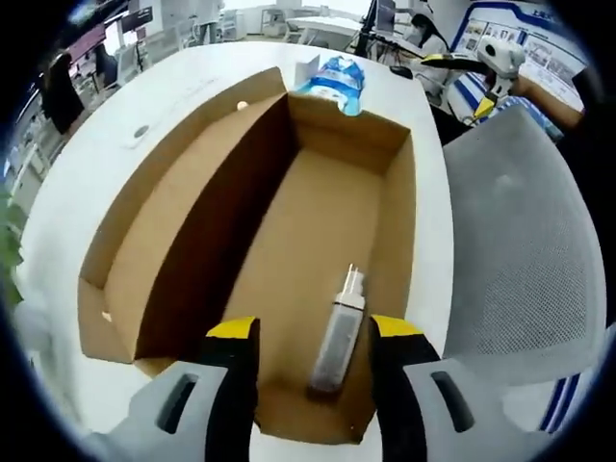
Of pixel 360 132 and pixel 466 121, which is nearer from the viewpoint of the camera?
pixel 360 132

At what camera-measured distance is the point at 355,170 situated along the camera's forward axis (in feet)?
0.880

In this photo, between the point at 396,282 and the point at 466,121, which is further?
the point at 466,121

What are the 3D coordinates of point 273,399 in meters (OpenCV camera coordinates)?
(-0.040, 0.161, 0.139)

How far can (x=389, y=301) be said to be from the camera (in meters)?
0.133

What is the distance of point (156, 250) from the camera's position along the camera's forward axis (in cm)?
11.0

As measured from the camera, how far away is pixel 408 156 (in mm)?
185

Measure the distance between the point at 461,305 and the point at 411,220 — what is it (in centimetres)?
18.2

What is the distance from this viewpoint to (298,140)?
0.833 ft

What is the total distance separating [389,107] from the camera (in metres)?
0.385

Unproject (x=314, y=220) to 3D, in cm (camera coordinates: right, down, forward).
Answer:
(-0.2, -0.9, 22.6)

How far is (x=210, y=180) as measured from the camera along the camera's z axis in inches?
5.14

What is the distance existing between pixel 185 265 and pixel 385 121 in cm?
23.5

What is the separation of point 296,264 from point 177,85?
58.2 cm

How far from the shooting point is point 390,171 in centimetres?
24.1

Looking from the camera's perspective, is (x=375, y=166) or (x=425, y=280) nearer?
(x=425, y=280)

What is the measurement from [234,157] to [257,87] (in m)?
0.128

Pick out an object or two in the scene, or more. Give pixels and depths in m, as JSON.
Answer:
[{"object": "open shoe box", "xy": [327, 221], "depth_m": 0.228}, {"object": "bottle", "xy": [339, 332], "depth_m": 0.153}]
